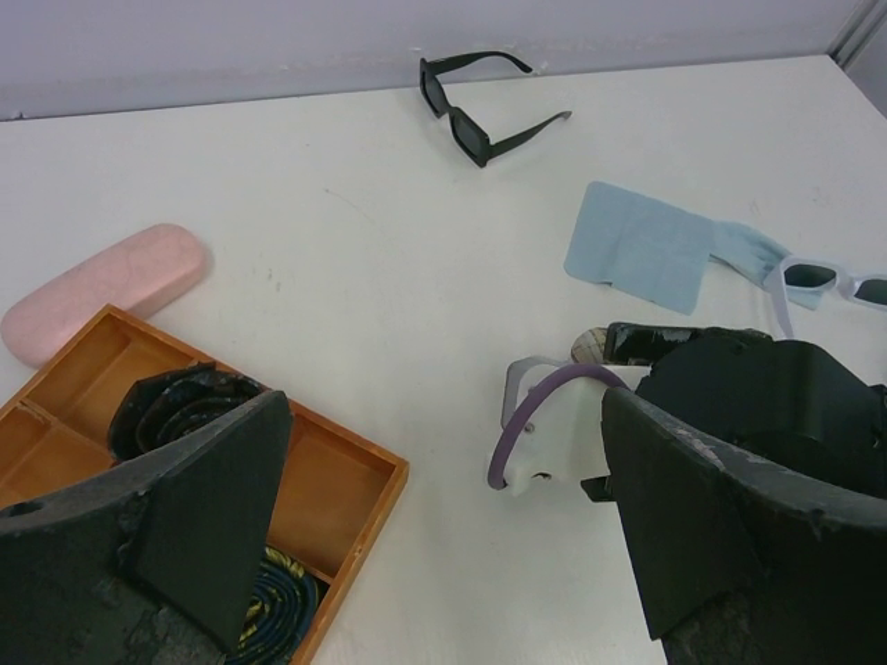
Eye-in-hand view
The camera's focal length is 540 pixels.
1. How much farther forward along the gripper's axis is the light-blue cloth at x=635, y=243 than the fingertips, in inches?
About 13.1 inches
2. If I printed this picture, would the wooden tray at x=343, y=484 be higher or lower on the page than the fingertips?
Lower
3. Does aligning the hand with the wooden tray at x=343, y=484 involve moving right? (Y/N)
N
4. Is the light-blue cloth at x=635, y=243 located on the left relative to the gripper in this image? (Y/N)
N
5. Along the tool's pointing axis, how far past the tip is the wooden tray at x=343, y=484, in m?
About 0.088 metres
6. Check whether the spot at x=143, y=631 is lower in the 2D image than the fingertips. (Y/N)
Y
